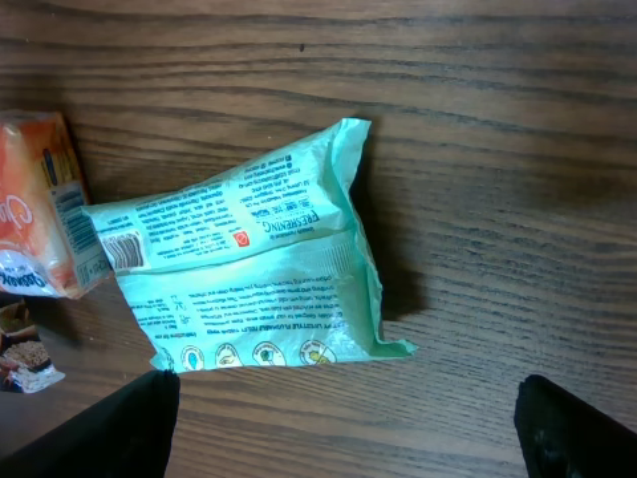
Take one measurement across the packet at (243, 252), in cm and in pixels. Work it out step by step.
Real size ≈ 6.7 cm
Edge pixels: (227, 171), (267, 364)
Size in pixels = √((267 − 227)² + (364 − 171)²) = 197 px
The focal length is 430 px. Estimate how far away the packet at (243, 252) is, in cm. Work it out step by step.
Depth = focal length × real size ÷ size in pixels = 430 × 6.7 ÷ 197 = 14.6 cm
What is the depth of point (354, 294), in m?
0.130
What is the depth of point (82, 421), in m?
0.069
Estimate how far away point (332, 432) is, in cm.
19.5
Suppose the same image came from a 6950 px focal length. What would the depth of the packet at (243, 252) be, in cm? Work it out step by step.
Depth = focal length × real size ÷ size in pixels = 6950 × 6.7 ÷ 197 = 236.4 cm
